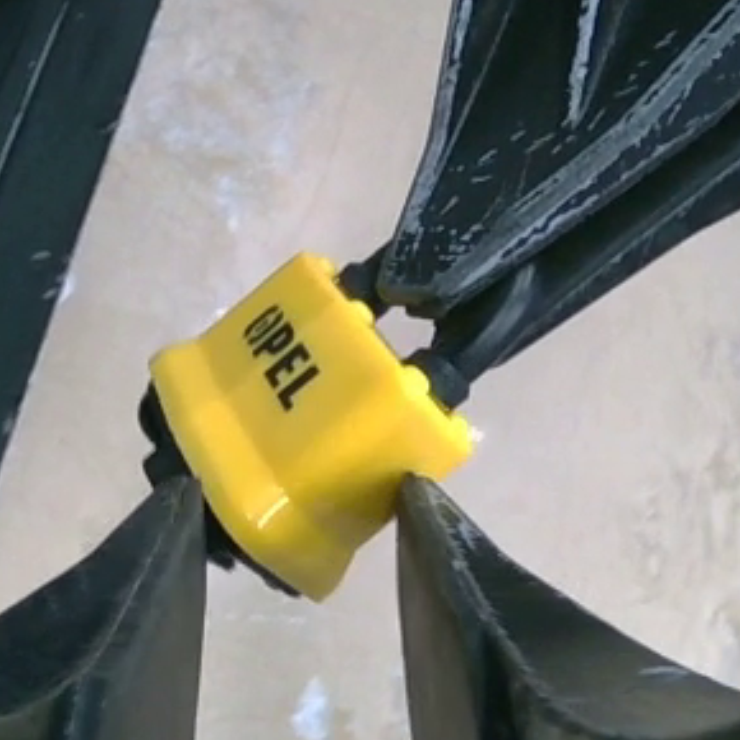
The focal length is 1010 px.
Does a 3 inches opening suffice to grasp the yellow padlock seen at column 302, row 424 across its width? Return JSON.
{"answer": true}
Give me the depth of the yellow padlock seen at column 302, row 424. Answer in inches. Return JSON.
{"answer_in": 5.4}
